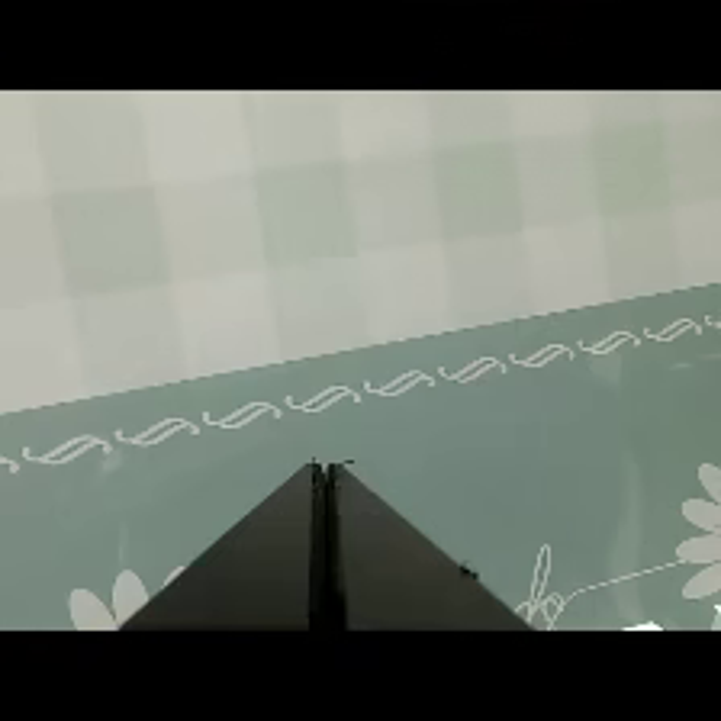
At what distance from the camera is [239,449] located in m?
0.316

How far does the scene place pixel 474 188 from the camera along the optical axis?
334mm

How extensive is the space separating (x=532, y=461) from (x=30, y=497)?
214 millimetres

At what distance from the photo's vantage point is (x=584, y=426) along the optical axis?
0.359 m

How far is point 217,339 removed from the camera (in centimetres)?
31.0

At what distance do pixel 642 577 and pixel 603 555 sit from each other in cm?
2.5

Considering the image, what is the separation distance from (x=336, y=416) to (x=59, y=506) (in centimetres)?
11.5

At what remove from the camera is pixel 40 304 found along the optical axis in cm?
29.1

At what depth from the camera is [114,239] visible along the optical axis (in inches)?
11.65

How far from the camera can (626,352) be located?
36.1 centimetres

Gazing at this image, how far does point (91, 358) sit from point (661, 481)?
268 millimetres

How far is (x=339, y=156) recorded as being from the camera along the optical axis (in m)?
0.317

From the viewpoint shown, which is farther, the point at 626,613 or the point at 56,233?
the point at 626,613

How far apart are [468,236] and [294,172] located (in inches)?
3.17

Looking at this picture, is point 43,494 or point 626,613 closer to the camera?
point 43,494

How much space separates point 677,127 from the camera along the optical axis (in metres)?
0.358

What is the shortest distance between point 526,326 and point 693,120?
0.128 metres

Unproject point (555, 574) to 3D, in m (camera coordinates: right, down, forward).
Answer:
(0.102, 0.094, 0.360)

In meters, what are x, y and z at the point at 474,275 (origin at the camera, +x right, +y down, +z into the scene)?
(0.061, -0.043, 0.338)

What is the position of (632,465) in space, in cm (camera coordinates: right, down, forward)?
(14.1, 4.4, 36.7)
